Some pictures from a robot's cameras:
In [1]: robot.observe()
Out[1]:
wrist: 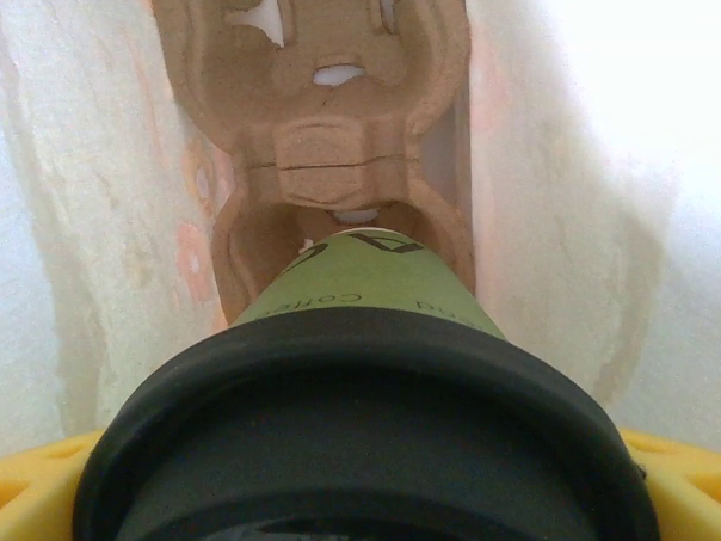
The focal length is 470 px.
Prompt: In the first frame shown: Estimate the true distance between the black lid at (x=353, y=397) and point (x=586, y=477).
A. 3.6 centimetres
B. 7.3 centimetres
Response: A

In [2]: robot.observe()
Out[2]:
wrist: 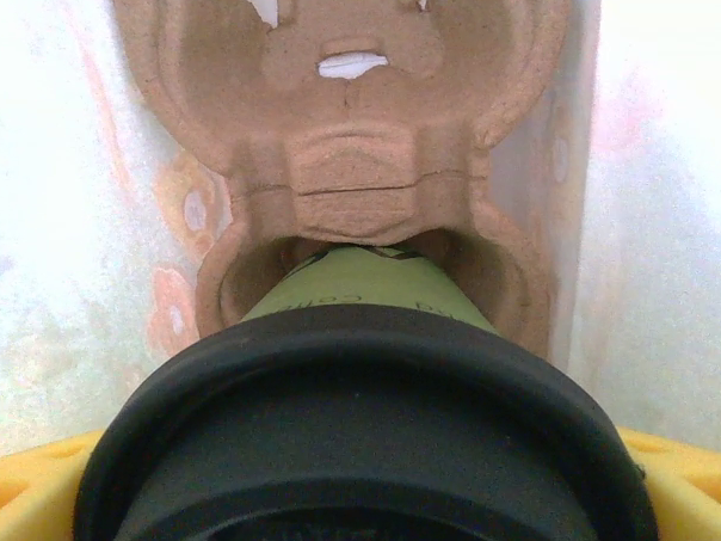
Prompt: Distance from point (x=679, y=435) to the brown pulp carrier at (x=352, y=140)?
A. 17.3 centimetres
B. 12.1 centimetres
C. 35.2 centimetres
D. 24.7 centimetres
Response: A

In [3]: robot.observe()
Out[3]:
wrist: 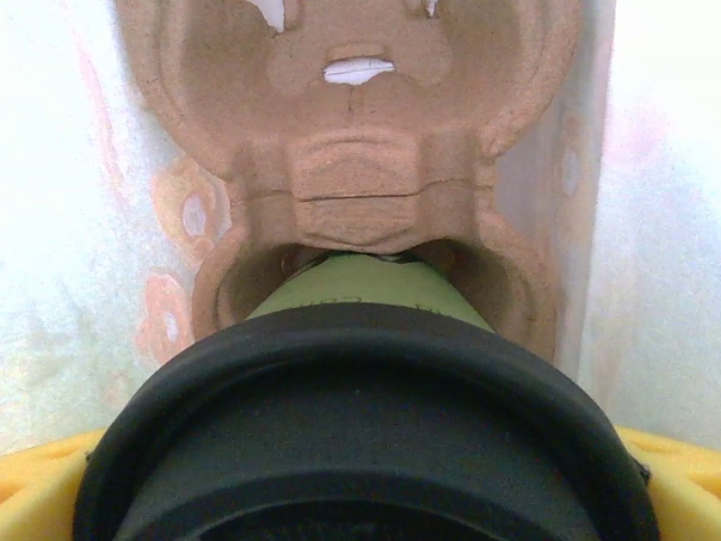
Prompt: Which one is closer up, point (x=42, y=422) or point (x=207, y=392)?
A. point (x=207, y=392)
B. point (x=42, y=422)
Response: A

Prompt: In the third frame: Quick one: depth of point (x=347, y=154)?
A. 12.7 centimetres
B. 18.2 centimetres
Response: A

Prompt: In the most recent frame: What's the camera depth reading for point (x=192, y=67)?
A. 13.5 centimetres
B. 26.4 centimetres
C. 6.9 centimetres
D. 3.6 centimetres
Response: A

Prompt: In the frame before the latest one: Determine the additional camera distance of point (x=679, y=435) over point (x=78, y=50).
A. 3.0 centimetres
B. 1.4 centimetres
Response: A

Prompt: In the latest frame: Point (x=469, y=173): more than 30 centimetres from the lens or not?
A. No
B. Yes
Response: A

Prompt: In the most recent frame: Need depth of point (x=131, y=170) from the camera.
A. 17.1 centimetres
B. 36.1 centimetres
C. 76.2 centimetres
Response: A

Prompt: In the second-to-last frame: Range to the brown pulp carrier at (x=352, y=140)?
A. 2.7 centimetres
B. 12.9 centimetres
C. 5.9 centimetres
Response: B

